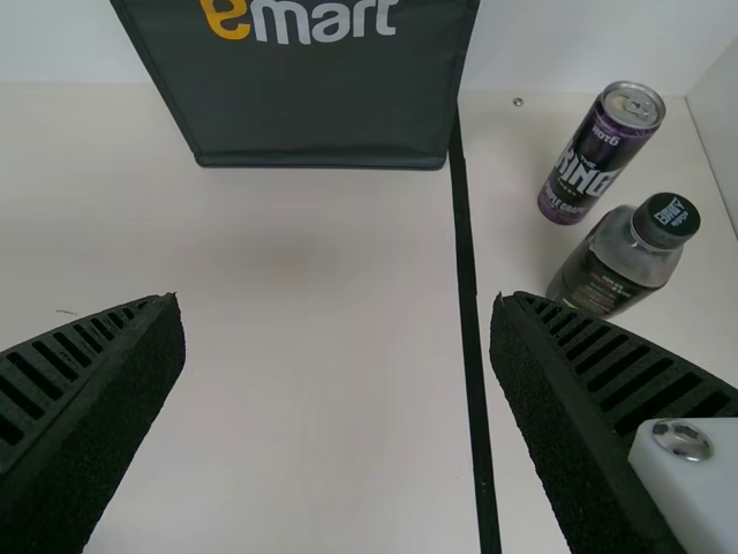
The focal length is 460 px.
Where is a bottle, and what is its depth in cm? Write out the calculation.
Location: (629, 256)
Edges: (594, 228), (662, 286)
Span in pixels = √((662 − 594)² + (286 − 228)²) = 89 px
Real span ≈ 6.7 cm
Depth = focal length × real span ÷ span in pixels = 460 × 6.7 ÷ 89 = 34.6 cm
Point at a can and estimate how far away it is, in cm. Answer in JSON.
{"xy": [626, 114], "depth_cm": 37.9}
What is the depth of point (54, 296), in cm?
46.0
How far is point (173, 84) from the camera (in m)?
0.416
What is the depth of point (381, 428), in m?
0.411
